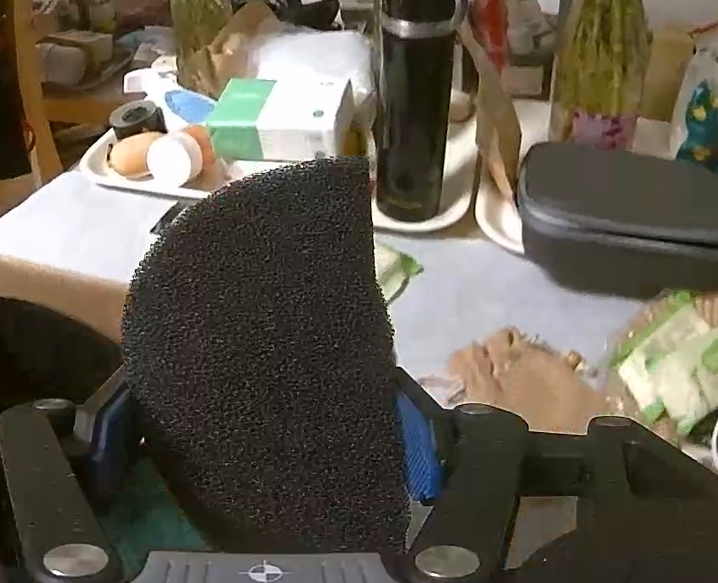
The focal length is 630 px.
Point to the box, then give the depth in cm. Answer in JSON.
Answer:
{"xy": [631, 226], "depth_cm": 47.5}

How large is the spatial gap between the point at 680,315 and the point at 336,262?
448mm

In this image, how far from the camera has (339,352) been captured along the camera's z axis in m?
0.107

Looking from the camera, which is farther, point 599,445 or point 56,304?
point 56,304

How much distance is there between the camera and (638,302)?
1.719 ft

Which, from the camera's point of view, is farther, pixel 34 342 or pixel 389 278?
pixel 389 278

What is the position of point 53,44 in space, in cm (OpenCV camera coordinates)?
(-55.0, -44.8, 99.2)

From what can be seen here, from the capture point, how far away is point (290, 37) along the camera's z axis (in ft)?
2.417

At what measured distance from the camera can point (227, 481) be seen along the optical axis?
0.103 m

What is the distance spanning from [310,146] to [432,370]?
0.829ft

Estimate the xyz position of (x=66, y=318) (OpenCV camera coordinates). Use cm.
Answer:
(-15.5, 1.7, 31.3)

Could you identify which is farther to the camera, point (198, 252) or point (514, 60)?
point (514, 60)

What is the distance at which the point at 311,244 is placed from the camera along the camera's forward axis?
10.7 cm

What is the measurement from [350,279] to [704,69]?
0.662m

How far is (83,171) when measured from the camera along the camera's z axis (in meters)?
0.650

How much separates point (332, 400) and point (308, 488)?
1.6cm

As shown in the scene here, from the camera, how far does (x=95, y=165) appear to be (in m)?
0.662

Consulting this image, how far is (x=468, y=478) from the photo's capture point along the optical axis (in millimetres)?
78
